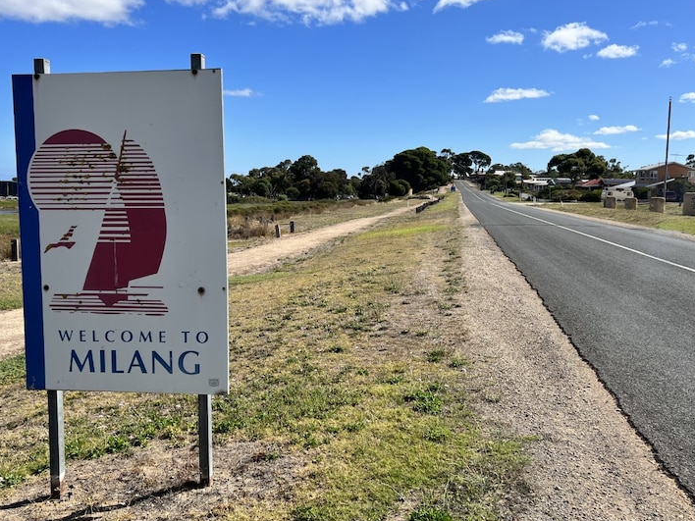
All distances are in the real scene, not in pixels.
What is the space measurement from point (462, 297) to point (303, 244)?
2025 centimetres

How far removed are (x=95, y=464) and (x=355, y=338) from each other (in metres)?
3.40

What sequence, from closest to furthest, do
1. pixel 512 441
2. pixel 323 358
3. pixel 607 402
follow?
pixel 512 441 < pixel 607 402 < pixel 323 358

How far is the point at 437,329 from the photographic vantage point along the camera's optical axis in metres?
6.52

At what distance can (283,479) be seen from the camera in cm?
325

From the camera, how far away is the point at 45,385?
3190 millimetres

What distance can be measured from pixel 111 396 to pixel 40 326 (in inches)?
92.3

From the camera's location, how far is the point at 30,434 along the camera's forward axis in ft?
14.8

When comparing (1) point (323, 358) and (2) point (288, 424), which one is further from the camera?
(1) point (323, 358)

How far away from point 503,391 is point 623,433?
94 centimetres

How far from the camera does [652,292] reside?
8.63m

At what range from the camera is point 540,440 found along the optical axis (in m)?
3.56

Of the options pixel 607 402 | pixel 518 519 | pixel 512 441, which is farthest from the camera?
pixel 607 402

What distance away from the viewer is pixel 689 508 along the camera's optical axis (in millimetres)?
2827

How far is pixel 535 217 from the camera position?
32119 millimetres

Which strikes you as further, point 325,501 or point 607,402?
point 607,402

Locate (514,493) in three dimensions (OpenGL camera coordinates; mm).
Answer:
(889, -1237, -2929)

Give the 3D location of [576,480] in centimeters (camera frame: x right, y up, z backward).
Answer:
(128, -123, -308)

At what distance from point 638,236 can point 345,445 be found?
60.7 ft

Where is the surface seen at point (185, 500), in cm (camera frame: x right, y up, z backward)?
(-92, -136, -310)

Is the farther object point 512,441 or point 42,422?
point 42,422

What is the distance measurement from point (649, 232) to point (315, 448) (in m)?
21.9

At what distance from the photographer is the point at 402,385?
15.4 feet
